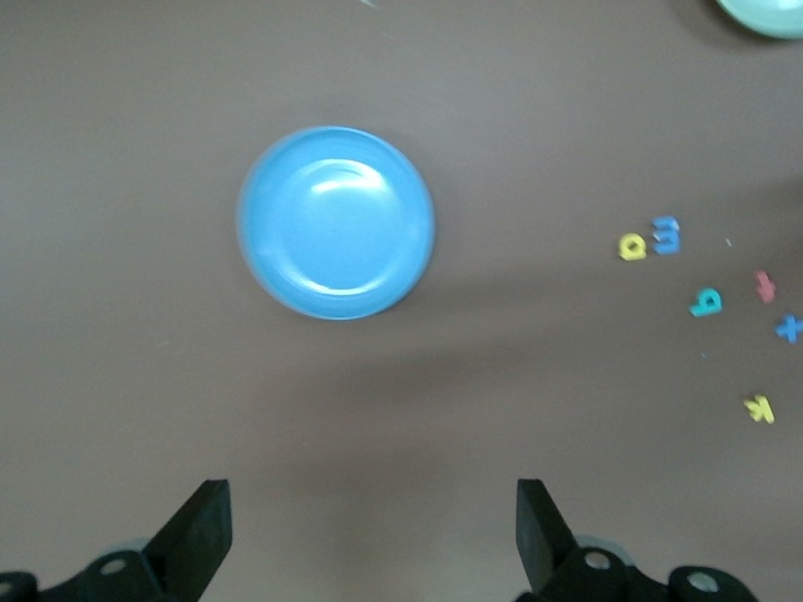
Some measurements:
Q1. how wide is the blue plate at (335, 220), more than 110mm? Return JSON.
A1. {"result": true}

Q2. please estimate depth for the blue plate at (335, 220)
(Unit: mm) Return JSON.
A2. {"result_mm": 516}

